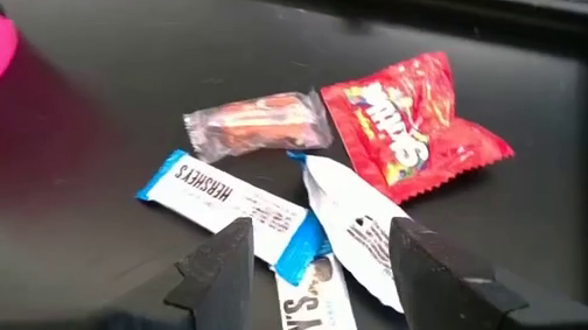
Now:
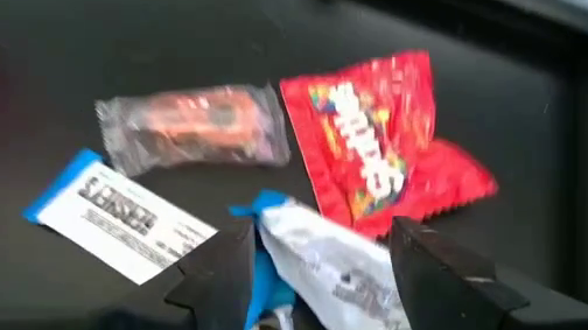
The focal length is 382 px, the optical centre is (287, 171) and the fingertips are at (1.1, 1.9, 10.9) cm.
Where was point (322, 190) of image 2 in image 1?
[360, 165]
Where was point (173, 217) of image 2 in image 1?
[243, 188]
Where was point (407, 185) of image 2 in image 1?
[432, 155]
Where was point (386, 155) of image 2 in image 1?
[412, 133]
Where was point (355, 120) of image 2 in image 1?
[383, 109]
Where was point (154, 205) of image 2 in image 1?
[229, 181]
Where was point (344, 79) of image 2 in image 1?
[374, 80]
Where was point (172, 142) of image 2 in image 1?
[239, 137]
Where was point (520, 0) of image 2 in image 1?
out of view
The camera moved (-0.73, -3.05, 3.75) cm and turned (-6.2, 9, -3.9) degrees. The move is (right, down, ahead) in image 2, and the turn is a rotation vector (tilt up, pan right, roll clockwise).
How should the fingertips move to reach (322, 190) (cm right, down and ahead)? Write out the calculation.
Match in image 1: (360, 165)
Lens distortion: small
With the camera's turn undone = (360, 165) rotated by (6.2, -9, 3.9) degrees = (301, 127)
Disparity in y = 127 − 190 = -63 px
Pixels from centre = 127 − 171 = -44 px
Depth = (focal length × move down − pixels from centre × move ahead) / disparity = (382 × (-3.05) − (-44) × 3.75) / (-63) = (-1165.1 − (-165)) / (-63) = -1000.1 / (-63) = 15.9 cm
Right of the camera = (x − centre x) × depth / focal length = (322 − 287) × 15.9 / 382 = 1.5 cm
Down from the camera = (y − centre y) × depth / focal length = (190 − 171) × 15.9 / 382 = 0.8 cm
From the fingertips = (right, down, depth) − fingertips = (1.5, 0.8, 15.9) − (1.1, 1.9, 10.9) = (0.4, -1.1, 5.0) cm
Between the fingers? no
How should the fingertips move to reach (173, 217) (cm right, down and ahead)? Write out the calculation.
Match in image 1: (243, 188)
Lens distortion: small
With the camera's turn undone = (243, 188) rotated by (6.2, -9, 3.9) degrees = (181, 141)
Disparity in y = 141 − 217 = -76 px
Pixels from centre = 141 − 171 = -30 px
Depth = (focal length × move down − pixels from centre × move ahead) / disparity = (382 × (-3.05) − (-30) × 3.75) / (-76) = (-1165.1 − (-112.5)) / (-76) = -1052.6 / (-76) = 13.8 cm
Right of the camera = (x − centre x) × depth / focal length = (173 − 287) × 13.8 / 382 = -4.1 cm
Down from the camera = (y − centre y) × depth / focal length = (217 − 171) × 13.8 / 382 = 1.7 cm
From the fingertips = (right, down, depth) − fingertips = (-4.1, 1.7, 13.8) − (1.1, 1.9, 10.9) = (-5.2, -0.2, 2.9) cm
Between the fingers? no
